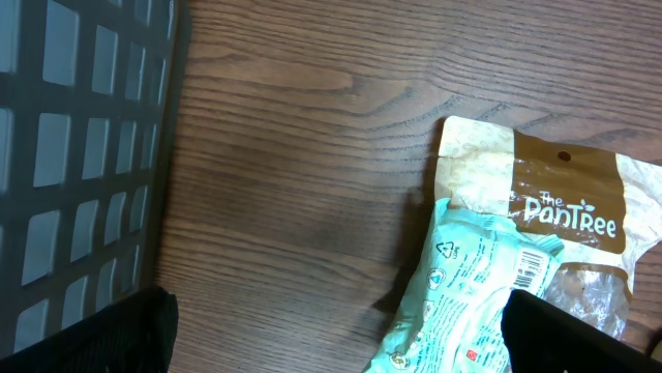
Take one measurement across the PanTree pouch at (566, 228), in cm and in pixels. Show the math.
Real span ≈ 12.9 cm
Edge pixels: (436, 187), (642, 253)
Span in the image = √((642 - 436)² + (253 - 187)²) = 216 px
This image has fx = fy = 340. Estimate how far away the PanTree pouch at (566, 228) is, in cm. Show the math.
Distance = focal length × real span / span in the image = 340 × 12.9 / 216 = 20.3 cm
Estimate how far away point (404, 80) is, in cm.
22.3
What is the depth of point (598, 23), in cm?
21.0
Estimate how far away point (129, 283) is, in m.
0.201
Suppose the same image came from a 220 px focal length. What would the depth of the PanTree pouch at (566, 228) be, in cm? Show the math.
Distance = focal length × real span / span in the image = 220 × 12.9 / 216 = 13.1 cm
